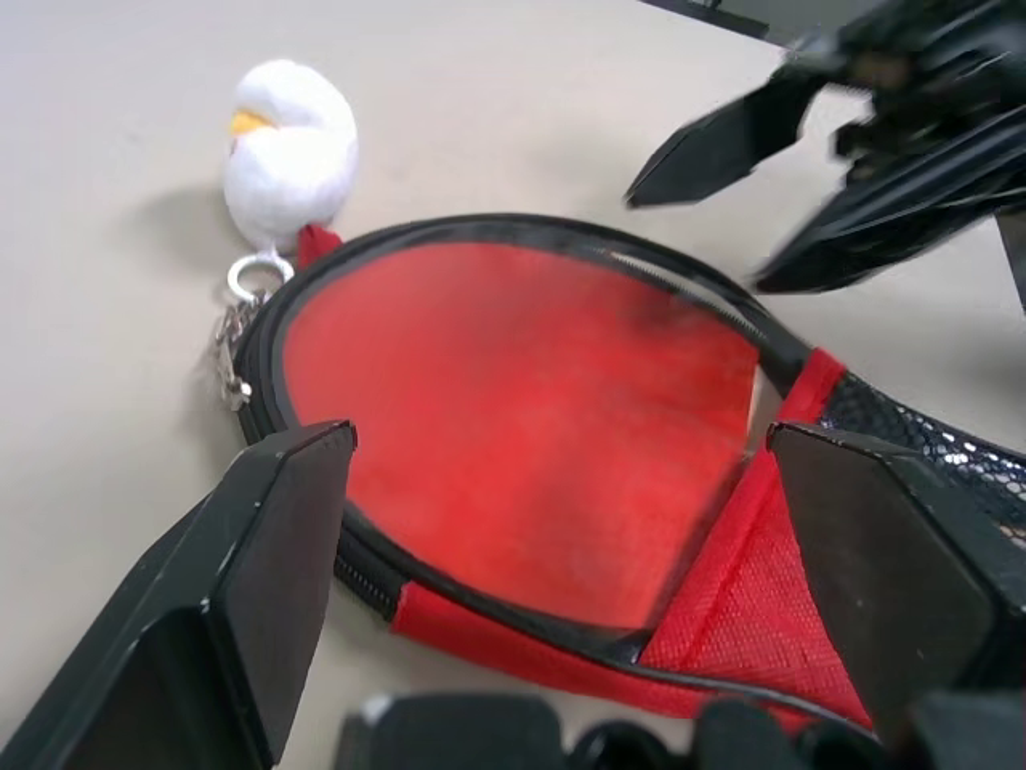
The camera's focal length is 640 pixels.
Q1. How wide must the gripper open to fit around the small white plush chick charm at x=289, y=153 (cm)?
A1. roughly 4.1 cm

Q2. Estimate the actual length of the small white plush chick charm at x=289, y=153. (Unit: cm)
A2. roughly 6.1 cm

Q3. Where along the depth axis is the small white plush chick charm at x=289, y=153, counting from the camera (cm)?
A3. roughly 20.4 cm

